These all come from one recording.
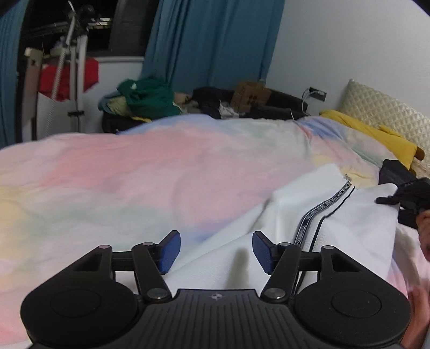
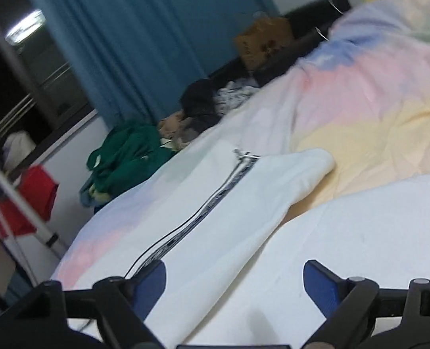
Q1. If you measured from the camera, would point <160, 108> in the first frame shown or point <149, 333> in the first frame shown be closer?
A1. Point <149, 333> in the first frame shown

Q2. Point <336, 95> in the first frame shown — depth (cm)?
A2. 150 centimeters

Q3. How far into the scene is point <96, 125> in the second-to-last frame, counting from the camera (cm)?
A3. 143 centimeters

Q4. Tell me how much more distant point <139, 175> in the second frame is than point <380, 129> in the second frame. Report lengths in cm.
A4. 97 centimeters

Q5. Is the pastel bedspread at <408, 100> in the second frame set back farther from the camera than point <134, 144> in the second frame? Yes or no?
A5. No

